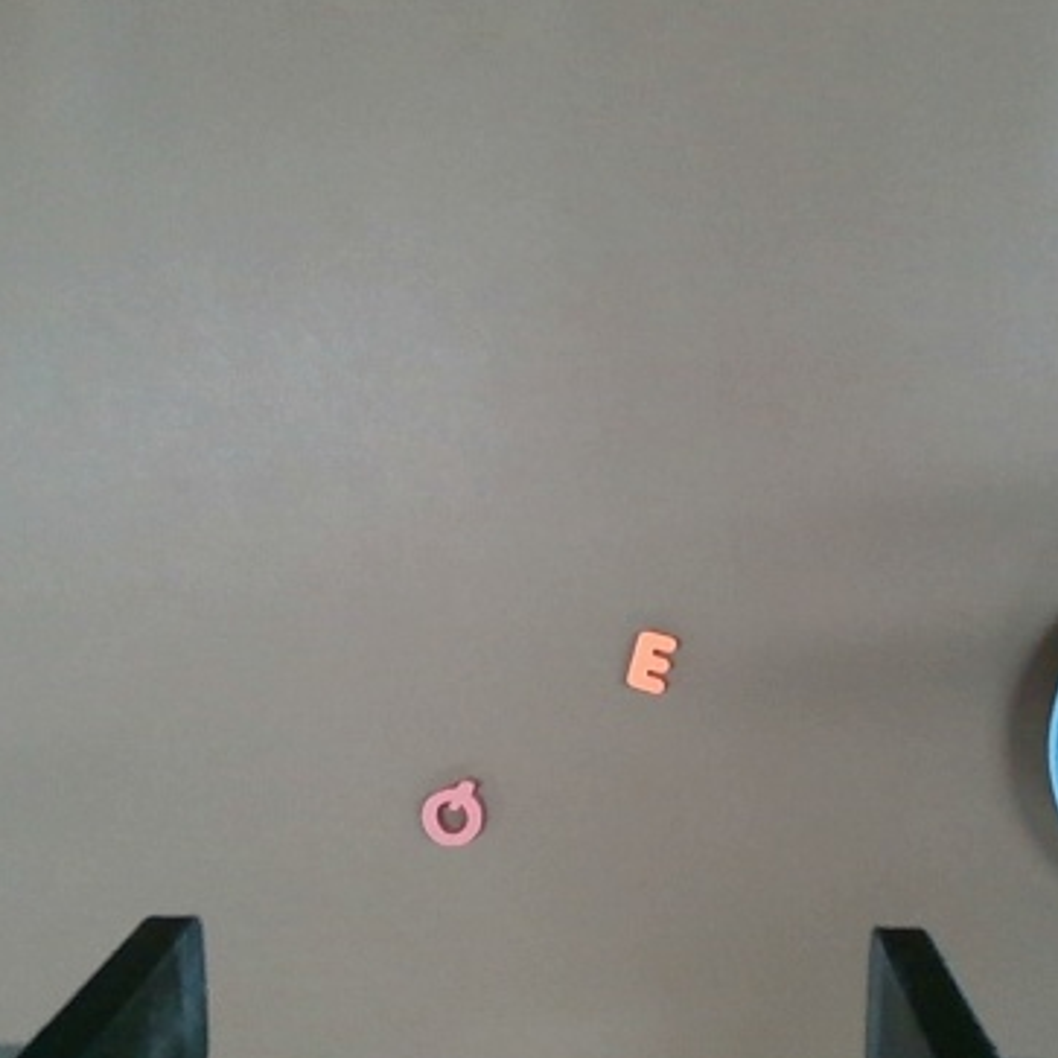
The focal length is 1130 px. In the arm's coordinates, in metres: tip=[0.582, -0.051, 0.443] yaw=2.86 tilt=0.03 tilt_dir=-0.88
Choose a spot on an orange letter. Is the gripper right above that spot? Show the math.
Orange letter: at (648, 665)
Spot straight below the gripper: (609, 607)
Error right in the image ≈ 0.020 m
Error up in the image ≈ -0.031 m
Image right, in the arm's axes = (cos(yaw), sin(yaw)) = (cos(2.86), sin(2.86)) = (-0.961, 0.278)
Image up, in the arm's axes = (-sin(yaw), cos(yaw)) = (-0.278, -0.961)
Move = error right × image right + error up × image up = 0.020 × (-0.961, 0.278) + (-0.031) × (-0.278, -0.961) = (-0.011, 0.035) m
Goal = tip + move = (0.582, -0.051) + (-0.011, 0.035) = (0.571, -0.016) m
Length of the move = √((-0.011)² + 0.035²) = 0.037 m
Lined up (within 0.02 m)? 0.037 ≥ 0.02, so no
